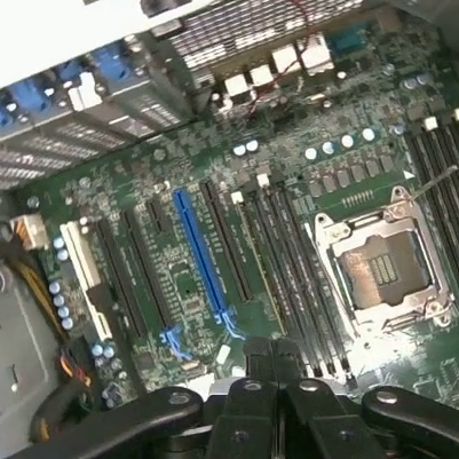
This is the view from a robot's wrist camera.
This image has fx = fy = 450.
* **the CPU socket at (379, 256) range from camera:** 31.2 cm
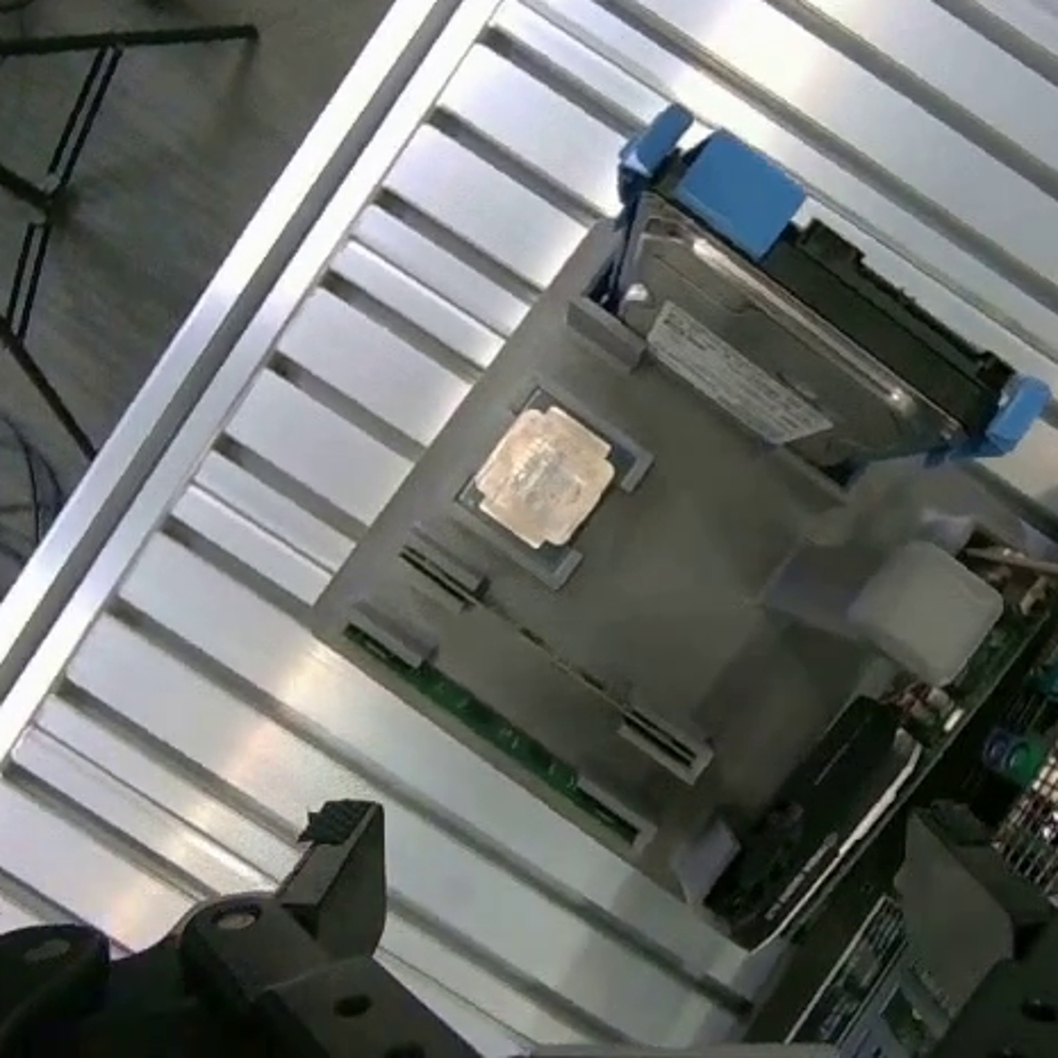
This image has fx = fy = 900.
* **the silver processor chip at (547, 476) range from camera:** 34.4 cm
